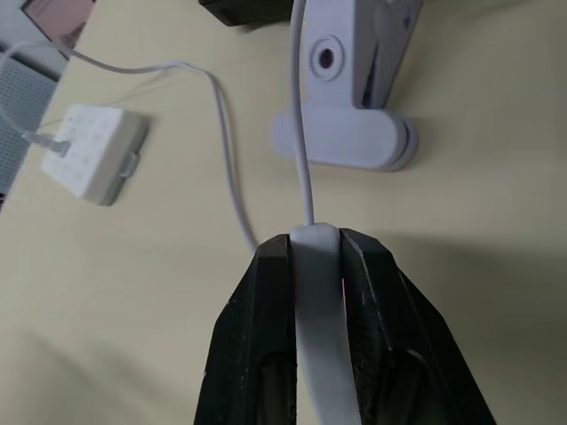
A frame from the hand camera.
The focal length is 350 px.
**Question:** Give the 3D distance separating the switch located at x=320, y=293 and the spot at x=231, y=64.
A. 3.0 in
B. 1.8 in
C. 8.8 in
D. 5.2 in
**Answer:** C. 8.8 in

**Question:** Now find how far the spot at x=101, y=393 is from the spot at x=130, y=379.
A. 1.4 in
B. 2.2 in
**Answer:** A. 1.4 in

**Question:** the depth at the switch located at x=320, y=293?
A. 13.4 in
B. 3.5 in
C. 6.8 in
**Answer:** B. 3.5 in

**Question:** Find the distance between the spot at x=94, y=168 and the spot at x=413, y=122.
A. 20.8 in
B. 9.9 in
**Answer:** B. 9.9 in

**Question:** Who's farther from the camera here, the spot at x=454, y=121 or the spot at x=130, y=379?
A. the spot at x=130, y=379
B. the spot at x=454, y=121
**Answer:** A. the spot at x=130, y=379

**Question:** what's the real distance the spot at x=465, y=243 to the spot at x=454, y=121
A. 2.1 in
B. 1.4 in
**Answer:** A. 2.1 in

